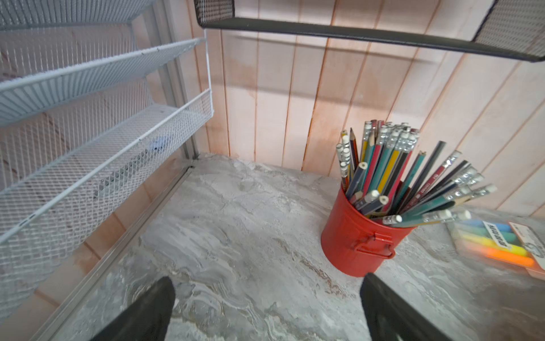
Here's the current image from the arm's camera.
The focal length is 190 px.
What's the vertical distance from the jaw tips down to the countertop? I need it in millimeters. Around 181 mm.
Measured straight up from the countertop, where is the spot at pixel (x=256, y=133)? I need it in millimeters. Around 61 mm.
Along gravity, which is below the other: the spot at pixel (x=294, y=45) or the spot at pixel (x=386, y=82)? The spot at pixel (x=386, y=82).
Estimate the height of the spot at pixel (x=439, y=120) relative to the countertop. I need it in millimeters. Around 139 mm.
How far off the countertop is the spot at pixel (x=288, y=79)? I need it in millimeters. Around 174 mm.
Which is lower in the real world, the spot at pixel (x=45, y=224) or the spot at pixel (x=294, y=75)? The spot at pixel (x=45, y=224).
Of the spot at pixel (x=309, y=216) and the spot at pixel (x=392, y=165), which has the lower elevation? The spot at pixel (x=309, y=216).
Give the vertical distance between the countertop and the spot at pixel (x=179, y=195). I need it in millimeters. Around 0 mm.
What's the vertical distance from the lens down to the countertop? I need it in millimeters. Around 281 mm.
